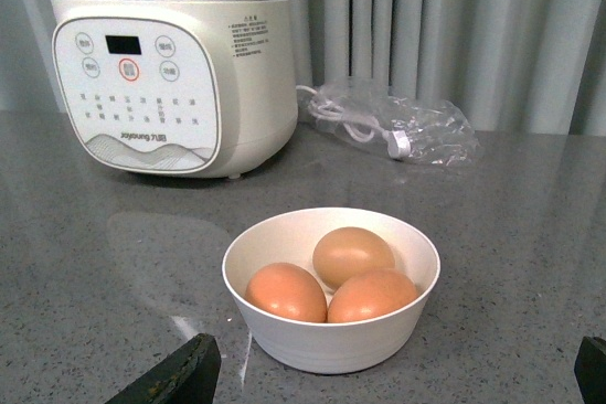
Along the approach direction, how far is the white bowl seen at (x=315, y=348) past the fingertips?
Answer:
About 8.1 centimeters.
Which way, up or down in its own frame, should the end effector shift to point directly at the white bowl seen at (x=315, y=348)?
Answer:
Move down.
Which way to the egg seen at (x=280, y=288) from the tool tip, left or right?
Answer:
Left, as far as I can tell.
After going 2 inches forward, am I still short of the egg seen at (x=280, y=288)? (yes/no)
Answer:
Yes.
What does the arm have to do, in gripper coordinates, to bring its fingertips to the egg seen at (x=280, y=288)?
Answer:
It's 4.6 centimeters left, 6.2 centimeters down and 11.1 centimeters forward in the gripper's frame.
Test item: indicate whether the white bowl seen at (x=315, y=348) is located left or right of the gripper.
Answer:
Left, judging by the image.
